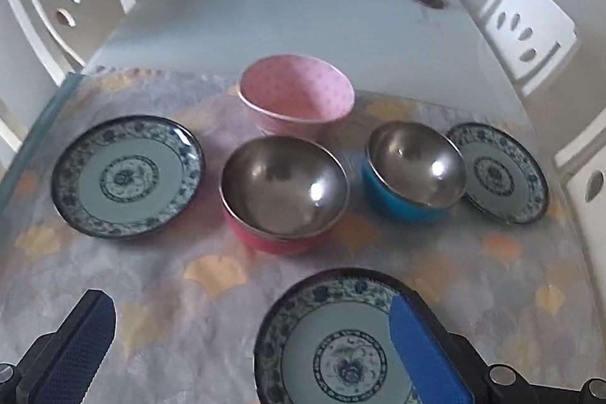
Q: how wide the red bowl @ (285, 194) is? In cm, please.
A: 11.8cm
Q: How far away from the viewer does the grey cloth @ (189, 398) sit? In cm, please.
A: 28.3cm
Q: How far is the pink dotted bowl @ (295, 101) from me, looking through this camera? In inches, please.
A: 19.5in
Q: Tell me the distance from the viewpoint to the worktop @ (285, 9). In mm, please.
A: 702mm
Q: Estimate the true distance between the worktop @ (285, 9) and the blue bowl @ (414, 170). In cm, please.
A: 46.2cm
